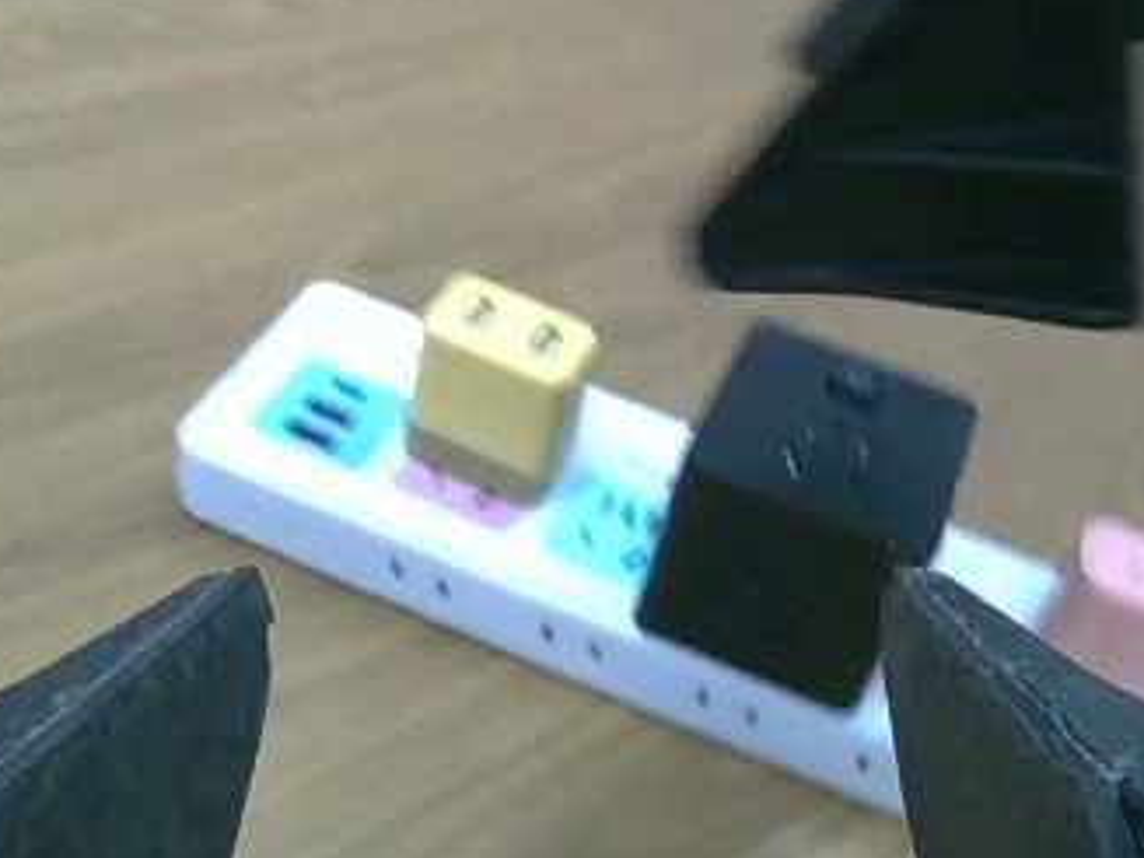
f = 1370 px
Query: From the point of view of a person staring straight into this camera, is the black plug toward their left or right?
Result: left
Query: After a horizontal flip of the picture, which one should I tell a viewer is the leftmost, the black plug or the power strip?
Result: the black plug
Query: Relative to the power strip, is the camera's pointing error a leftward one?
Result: no
